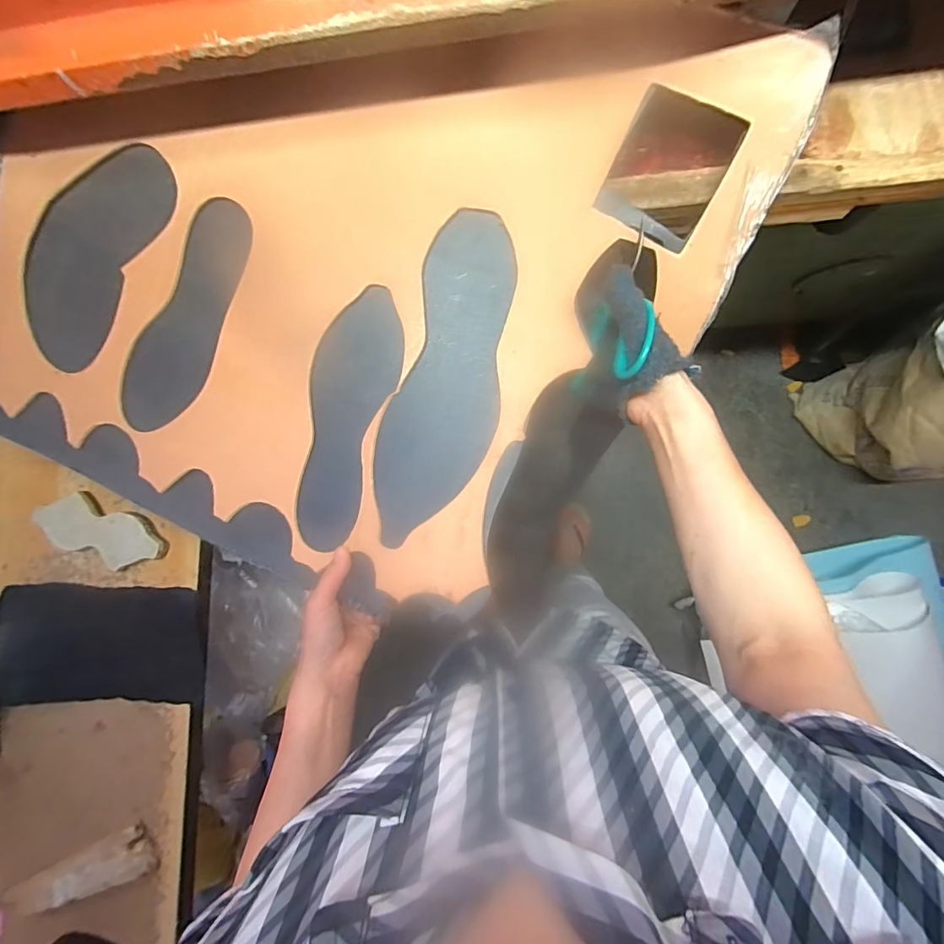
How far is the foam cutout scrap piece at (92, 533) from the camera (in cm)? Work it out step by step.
Opposite edges: (41, 507), (161, 558)
Real size ≈ 18.1 cm
Apparent size = √((161 − 41)² + (558 − 507)²) = 130 px
Focal length ≈ 480 px
Distance from the camera = focal length × real size ÷ apparent size = 480 × 18.1 ÷ 130 = 66.8 cm
